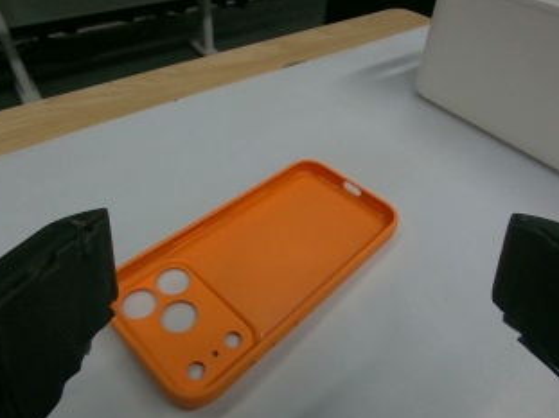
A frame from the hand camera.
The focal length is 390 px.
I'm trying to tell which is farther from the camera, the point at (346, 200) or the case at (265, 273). the point at (346, 200)
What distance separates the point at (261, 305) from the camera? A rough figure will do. 18 cm
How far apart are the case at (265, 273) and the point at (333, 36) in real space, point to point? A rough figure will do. 36 cm
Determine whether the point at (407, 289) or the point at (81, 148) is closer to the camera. the point at (407, 289)
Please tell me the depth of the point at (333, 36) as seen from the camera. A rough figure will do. 46 cm
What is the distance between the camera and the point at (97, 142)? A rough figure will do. 27 cm
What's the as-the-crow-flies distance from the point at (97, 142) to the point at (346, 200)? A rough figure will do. 17 cm
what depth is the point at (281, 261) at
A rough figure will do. 20 cm
